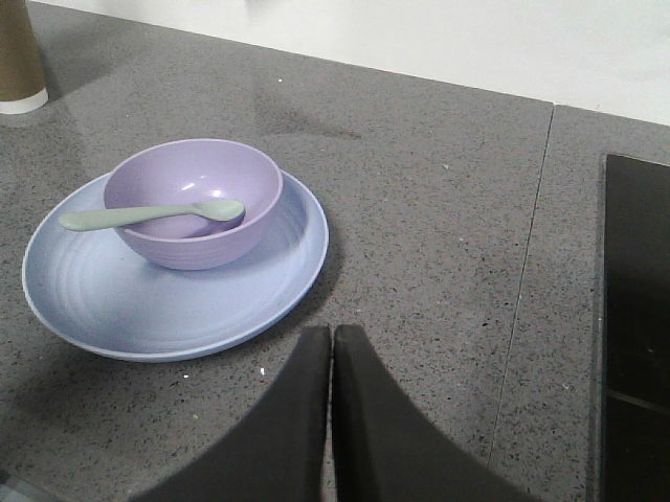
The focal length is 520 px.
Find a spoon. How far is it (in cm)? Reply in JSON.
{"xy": [220, 209], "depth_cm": 43.4}
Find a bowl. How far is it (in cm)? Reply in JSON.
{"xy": [184, 172], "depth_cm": 44.6}
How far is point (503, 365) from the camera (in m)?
0.346
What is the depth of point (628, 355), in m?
0.350
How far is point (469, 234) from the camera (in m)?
0.444
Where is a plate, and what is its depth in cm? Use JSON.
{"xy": [119, 305], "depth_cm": 36.6}
